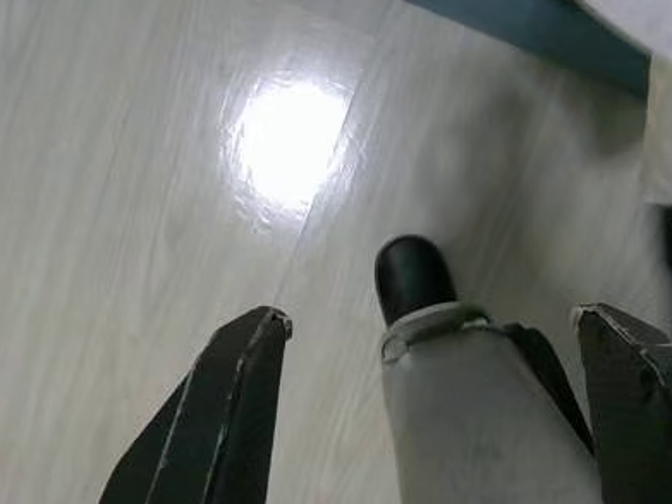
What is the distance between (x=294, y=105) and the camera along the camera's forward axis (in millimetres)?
632

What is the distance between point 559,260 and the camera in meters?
0.630

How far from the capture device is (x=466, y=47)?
0.611m

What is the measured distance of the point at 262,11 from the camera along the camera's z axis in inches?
24.57

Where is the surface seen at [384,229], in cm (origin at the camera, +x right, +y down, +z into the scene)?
(4.4, -2.1, 63.7)

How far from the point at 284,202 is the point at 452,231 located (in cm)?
15.6

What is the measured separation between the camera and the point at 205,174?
25.45 inches

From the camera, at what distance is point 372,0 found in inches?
24.28

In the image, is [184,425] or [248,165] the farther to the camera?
[248,165]

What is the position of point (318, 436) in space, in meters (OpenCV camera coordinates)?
(-0.016, 0.177, 0.674)

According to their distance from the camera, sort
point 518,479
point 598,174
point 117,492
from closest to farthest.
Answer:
1. point 117,492
2. point 518,479
3. point 598,174

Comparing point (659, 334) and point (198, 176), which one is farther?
point (198, 176)

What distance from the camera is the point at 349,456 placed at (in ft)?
2.188

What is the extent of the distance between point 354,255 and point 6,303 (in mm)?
333

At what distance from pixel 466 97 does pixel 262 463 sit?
0.560 meters

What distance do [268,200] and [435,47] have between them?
0.202 meters

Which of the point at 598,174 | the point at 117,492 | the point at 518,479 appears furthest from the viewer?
the point at 598,174

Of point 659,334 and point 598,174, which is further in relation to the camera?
point 598,174

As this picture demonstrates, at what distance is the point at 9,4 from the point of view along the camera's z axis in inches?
25.14

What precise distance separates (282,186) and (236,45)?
130 mm

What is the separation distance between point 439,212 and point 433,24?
0.542ft

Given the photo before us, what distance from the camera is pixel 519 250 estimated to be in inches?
24.87

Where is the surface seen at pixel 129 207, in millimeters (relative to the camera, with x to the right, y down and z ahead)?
(-189, -41, 659)
